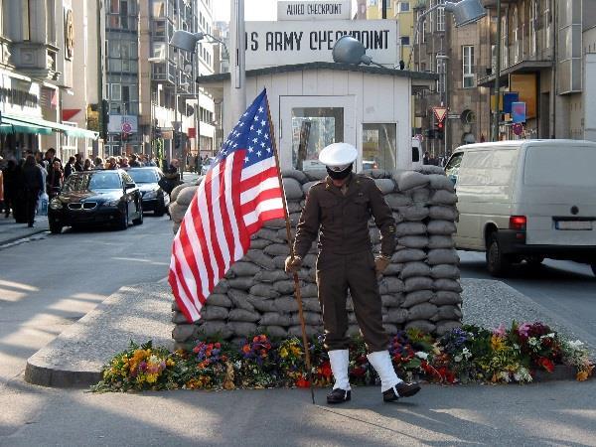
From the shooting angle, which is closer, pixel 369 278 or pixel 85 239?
pixel 369 278

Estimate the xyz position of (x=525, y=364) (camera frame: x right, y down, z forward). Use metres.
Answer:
(1.67, 1.03, 8.95)

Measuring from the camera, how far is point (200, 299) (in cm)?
852

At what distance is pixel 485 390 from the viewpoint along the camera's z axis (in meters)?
8.60

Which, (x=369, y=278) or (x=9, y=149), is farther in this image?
(x=9, y=149)

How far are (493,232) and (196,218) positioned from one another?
915 cm

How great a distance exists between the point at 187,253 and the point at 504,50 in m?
47.6

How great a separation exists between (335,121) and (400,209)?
5640 mm

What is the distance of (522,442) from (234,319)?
322 centimetres

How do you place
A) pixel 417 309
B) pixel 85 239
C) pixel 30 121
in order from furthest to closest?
1. pixel 30 121
2. pixel 85 239
3. pixel 417 309

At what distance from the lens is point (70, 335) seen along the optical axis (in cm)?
1060

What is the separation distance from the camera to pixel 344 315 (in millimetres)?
8031

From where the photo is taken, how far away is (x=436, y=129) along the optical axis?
5794 centimetres

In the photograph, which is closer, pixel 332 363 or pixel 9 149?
pixel 332 363

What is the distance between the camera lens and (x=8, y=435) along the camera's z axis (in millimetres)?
7238

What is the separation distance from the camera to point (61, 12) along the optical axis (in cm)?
4931

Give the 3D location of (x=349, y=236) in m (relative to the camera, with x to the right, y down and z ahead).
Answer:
(0.33, 0.09, 7.92)

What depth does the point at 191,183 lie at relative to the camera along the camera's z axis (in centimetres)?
1019

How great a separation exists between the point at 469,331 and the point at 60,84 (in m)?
41.9

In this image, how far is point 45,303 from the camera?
14.2 meters

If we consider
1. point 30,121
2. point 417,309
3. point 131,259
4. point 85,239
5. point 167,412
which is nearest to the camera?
point 167,412

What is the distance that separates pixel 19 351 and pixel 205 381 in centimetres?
257

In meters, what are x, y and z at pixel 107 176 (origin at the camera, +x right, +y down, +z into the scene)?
(-4.74, -1.17, 30.47)
